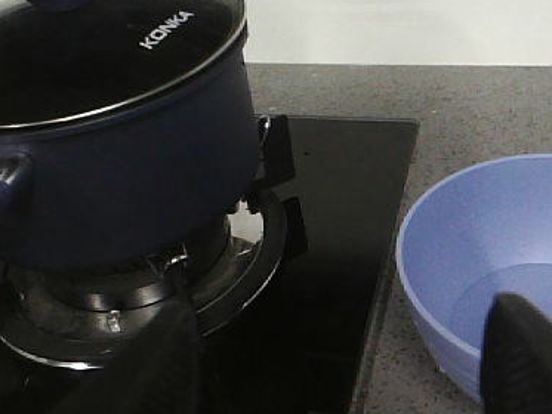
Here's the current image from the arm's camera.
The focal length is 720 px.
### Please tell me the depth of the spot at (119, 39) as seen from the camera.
13.8 in

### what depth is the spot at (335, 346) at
15.0 in

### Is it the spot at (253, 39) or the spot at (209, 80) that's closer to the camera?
the spot at (209, 80)

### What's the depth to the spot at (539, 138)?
20.0 in

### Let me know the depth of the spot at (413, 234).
13.7 in

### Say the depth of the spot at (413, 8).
23.5 in

